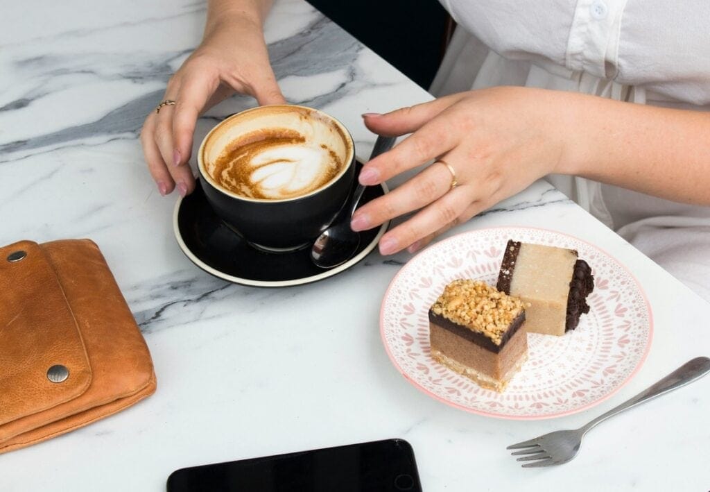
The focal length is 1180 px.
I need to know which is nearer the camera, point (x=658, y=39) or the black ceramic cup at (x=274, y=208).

the black ceramic cup at (x=274, y=208)

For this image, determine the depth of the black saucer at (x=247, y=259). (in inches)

29.8 in

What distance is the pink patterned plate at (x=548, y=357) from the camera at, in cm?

69.7 cm

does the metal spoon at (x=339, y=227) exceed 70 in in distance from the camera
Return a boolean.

false

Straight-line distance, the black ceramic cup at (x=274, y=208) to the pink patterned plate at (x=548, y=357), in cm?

18.6 cm

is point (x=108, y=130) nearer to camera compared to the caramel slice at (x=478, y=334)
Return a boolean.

false

